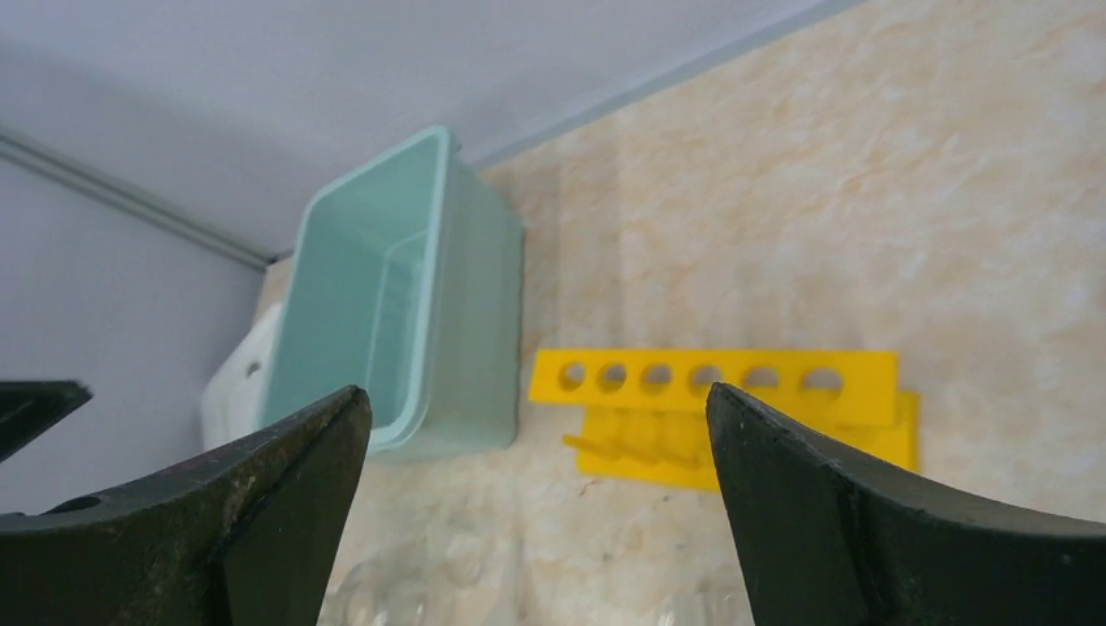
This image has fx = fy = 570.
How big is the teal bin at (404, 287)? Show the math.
Physical span ~ 27.2 cm
Opposite edges: (380, 456), (451, 135)
Span in pixels = sqrt((451 - 380)**2 + (456 - 135)**2) = 329 px
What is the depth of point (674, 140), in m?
0.533
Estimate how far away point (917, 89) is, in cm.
41.6
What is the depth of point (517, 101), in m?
0.642
